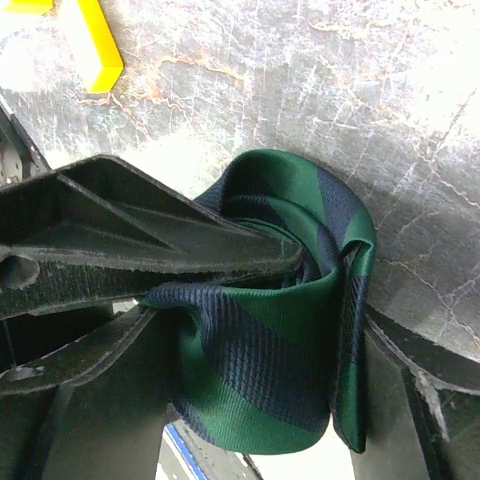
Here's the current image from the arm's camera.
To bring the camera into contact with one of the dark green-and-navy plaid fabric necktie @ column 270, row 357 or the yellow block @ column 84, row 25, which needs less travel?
the dark green-and-navy plaid fabric necktie

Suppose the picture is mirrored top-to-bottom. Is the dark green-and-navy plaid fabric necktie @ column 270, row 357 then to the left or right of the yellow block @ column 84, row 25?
right

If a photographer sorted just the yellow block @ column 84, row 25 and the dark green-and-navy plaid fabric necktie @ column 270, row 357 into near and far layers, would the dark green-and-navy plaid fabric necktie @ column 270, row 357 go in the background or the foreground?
the foreground

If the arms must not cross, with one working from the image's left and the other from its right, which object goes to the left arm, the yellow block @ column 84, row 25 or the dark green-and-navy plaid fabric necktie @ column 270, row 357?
the yellow block

